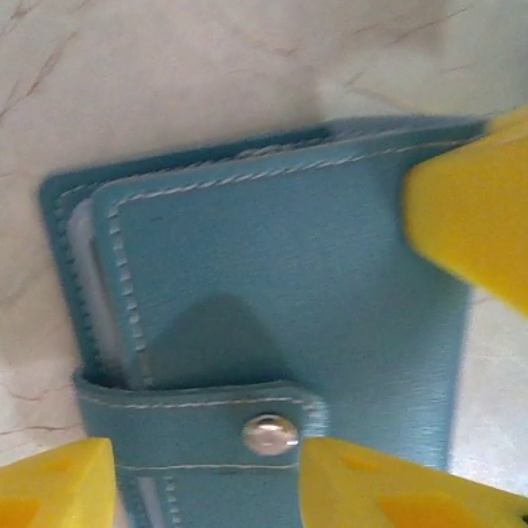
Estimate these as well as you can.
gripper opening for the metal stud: 1.1 cm
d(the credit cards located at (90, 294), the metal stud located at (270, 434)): 4.3 cm
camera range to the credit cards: 9.9 cm
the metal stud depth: 10.0 cm
